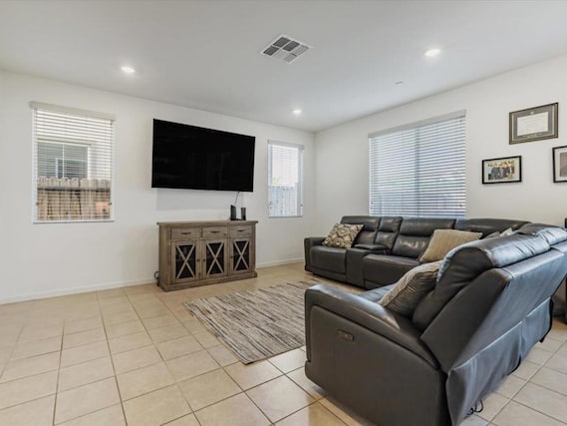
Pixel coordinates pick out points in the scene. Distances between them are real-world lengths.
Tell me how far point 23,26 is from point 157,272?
10.2 feet

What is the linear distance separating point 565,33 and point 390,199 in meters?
2.65

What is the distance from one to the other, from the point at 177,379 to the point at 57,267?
2735 mm

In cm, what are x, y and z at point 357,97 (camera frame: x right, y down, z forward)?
(106, -167, 417)

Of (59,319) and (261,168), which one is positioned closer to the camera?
(59,319)

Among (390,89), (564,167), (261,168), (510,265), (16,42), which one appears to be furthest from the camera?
(261,168)

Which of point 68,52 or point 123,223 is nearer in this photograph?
point 68,52

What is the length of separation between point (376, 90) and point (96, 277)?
4.57m

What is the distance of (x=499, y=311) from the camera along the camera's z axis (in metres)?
1.17

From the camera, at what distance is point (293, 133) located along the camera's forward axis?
5826mm

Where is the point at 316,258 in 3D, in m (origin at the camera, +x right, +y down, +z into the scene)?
(0.51, 0.72, 4.53)

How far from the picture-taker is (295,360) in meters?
2.16

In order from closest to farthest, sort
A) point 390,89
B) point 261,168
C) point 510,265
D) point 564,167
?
point 510,265, point 564,167, point 390,89, point 261,168

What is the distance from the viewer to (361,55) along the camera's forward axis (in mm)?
3021

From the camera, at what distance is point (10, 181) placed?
3.23m

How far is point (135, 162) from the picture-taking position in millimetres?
4025

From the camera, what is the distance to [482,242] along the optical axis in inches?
48.7

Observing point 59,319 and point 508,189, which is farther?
point 508,189

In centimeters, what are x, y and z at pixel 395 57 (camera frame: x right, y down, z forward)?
(117, -165, 307)

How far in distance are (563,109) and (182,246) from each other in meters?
4.69

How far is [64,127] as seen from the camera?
11.7 ft

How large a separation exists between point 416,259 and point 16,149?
5.06 meters

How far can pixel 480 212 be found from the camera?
3.75m
